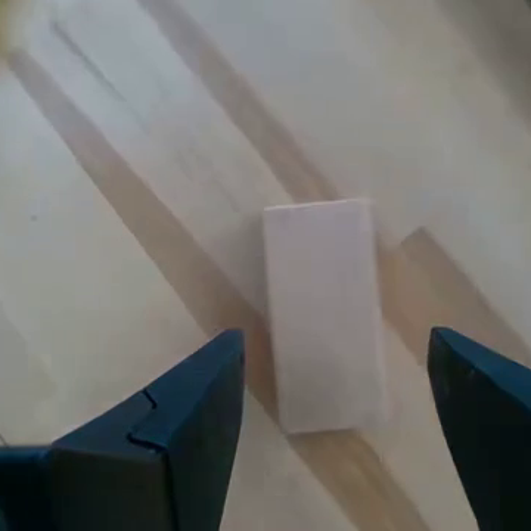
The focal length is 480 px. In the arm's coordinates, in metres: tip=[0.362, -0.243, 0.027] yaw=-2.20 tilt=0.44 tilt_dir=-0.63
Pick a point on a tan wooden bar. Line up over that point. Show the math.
Tan wooden bar: at (323, 319)
Spot straight below the gripper: (332, 338)
Offset right in the image ≈ -0.002 m
Offset up in the image ≈ 0.006 m
Image right, in the arm's axes = (cos(yaw), sin(yaw)) = (cos(-2.20), sin(-2.20)) = (-0.589, -0.808)
Image up, in the arm's axes = (-sin(yaw), cos(yaw)) = (0.808, -0.589)
Move = offset right * image right + offset up * image up = -0.002 * (-0.589, -0.808) + 0.006 * (0.808, -0.589) = (0.006, -0.002) m
New position = tip + move = (0.362, -0.243) + (0.006, -0.002) = (0.368, -0.245) m
Length of the move = sqrt(0.006^2 + (-0.002)^2) = 0.006 m
Already lined up (within 0.02 m)? 0.006 < 0.02, so yes
